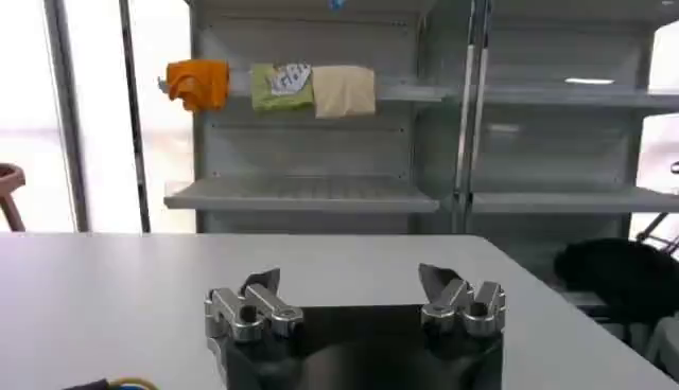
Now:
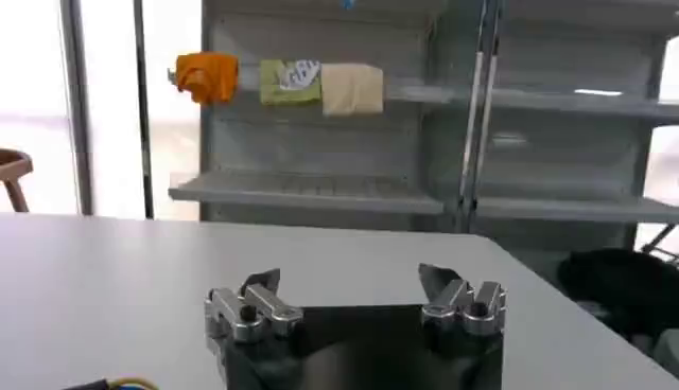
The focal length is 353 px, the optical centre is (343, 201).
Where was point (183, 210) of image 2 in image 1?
[179, 218]
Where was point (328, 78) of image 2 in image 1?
[320, 82]
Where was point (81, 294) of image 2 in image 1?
[80, 314]
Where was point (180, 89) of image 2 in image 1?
[172, 97]
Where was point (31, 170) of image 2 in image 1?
[23, 183]
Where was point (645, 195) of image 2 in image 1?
[638, 185]
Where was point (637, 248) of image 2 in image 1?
[631, 237]
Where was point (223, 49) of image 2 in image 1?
[213, 55]
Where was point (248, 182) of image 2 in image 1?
[244, 188]
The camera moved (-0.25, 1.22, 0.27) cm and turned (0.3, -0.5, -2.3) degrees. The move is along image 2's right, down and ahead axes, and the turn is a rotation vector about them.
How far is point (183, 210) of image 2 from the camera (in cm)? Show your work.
In image 1: (179, 218)
Lens distortion: small
Without the rotation = (179, 218) rotated by (-0.3, 0.5, 2.3) degrees = (182, 213)
Parallax in y = 213 - 210 = 3 px, too small to triangulate
Estimated depth ≈ 174.7 cm
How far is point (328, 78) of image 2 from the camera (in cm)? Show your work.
In image 1: (320, 82)
Lens distortion: small
Without the rotation = (320, 82) rotated by (-0.3, 0.5, 2.3) degrees = (328, 83)
Parallax in y = 83 - 78 = 5 px, too small to triangulate
Estimated depth ≈ 108.0 cm
